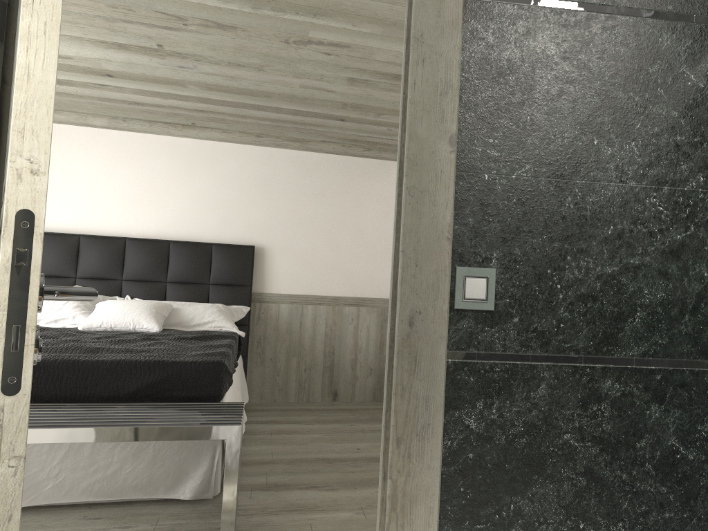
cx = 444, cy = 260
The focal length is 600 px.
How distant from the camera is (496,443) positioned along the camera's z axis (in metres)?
1.84

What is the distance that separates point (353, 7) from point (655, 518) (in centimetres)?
287

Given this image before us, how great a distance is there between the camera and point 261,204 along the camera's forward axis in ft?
21.0

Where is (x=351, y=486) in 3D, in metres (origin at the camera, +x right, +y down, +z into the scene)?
(-0.59, 1.42, 3.81)

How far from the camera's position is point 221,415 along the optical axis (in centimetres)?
311

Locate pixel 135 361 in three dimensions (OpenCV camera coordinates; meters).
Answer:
(-1.74, 0.57, 3.39)

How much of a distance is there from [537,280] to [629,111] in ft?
2.05

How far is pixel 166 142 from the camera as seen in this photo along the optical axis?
6147 millimetres

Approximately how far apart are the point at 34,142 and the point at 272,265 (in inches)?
223

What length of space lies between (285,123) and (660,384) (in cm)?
480

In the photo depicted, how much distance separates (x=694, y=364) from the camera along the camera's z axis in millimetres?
1930

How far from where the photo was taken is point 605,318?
6.24ft

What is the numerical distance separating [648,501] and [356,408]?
4696mm

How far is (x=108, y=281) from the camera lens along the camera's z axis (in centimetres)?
584

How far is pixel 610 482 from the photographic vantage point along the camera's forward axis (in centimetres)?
188

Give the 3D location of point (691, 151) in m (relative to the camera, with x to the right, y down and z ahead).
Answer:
(0.80, -0.35, 1.96)

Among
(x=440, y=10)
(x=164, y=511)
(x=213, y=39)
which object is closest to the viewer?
(x=440, y=10)

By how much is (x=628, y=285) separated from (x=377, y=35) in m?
2.49

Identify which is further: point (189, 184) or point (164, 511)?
point (189, 184)

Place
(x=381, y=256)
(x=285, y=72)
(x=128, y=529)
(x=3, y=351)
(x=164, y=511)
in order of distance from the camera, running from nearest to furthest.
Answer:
(x=3, y=351) < (x=128, y=529) < (x=164, y=511) < (x=285, y=72) < (x=381, y=256)

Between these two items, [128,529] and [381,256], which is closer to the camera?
[128,529]

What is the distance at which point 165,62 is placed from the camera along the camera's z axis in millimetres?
4327

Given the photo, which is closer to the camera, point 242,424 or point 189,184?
point 242,424
